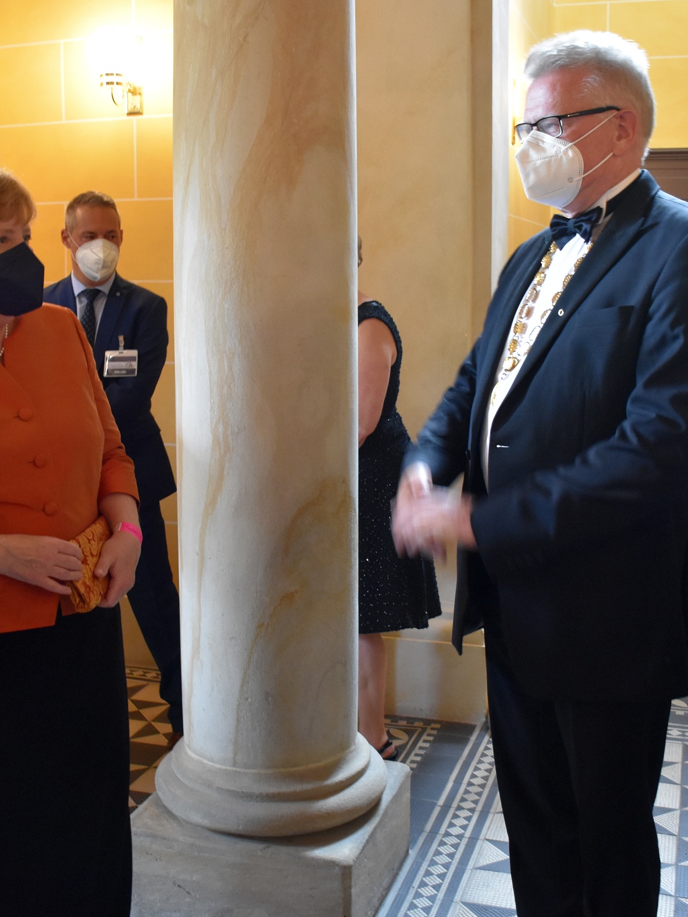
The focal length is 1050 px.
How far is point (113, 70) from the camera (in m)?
4.594
